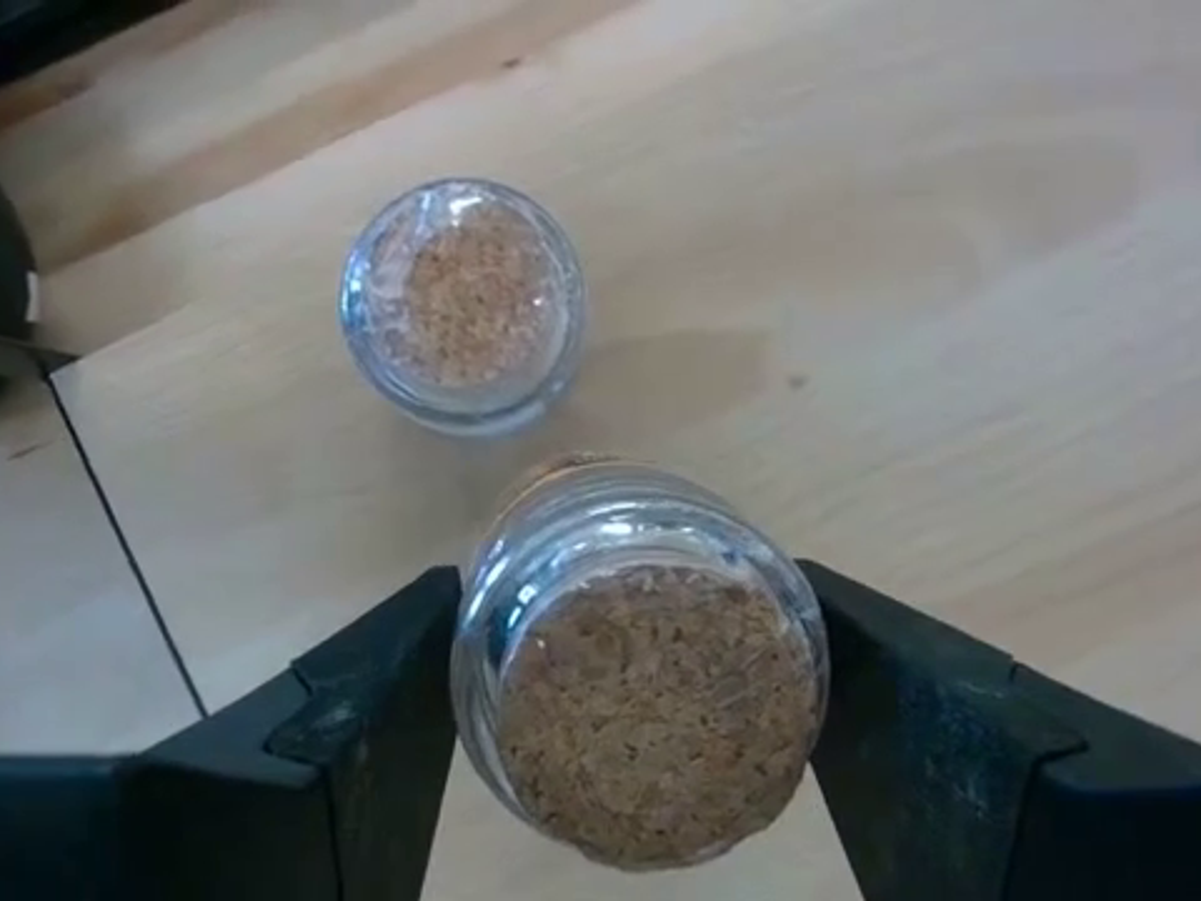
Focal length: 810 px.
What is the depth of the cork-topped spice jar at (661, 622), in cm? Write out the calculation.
Physical size ≈ 3.7 cm
Opposite edges: (548, 835), (724, 504)
Apparent size = √((724 - 548)² + (835 - 504)²) = 375 px
Distance from the camera = focal length · physical size / apparent size = 810 · 3.7 / 375 = 8.0 cm
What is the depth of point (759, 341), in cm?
16.0
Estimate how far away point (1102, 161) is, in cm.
15.9
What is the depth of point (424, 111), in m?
0.16
